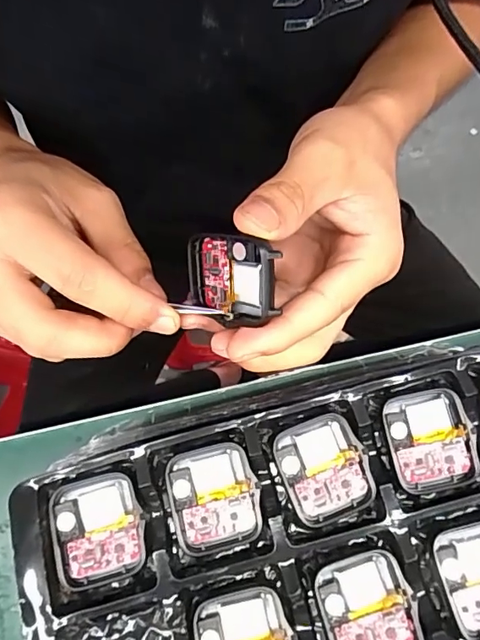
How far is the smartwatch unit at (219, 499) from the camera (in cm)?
20.9
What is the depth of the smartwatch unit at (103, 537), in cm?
20.5
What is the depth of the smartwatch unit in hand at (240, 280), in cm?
20.0
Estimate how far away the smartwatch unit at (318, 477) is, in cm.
21.3
